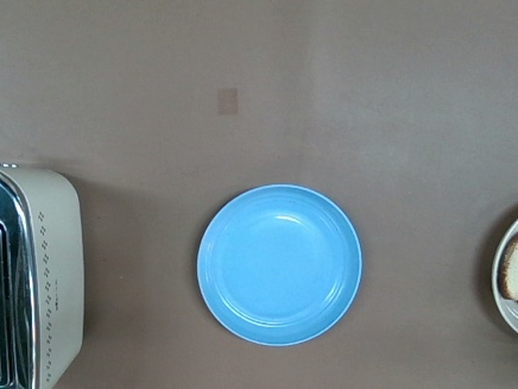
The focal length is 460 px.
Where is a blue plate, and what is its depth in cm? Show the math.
Position in the image: (279, 265)
Edge pixels: (221, 323), (337, 207)
Apparent span = sqrt((337 - 221)^2 + (323 - 207)^2) = 164 px
Actual span: about 19.9 cm
Depth = focal length * actual span / apparent span = 460 * 19.9 / 164 = 55.8 cm
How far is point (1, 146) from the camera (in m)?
0.557
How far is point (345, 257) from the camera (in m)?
0.567
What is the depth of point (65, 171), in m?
0.562
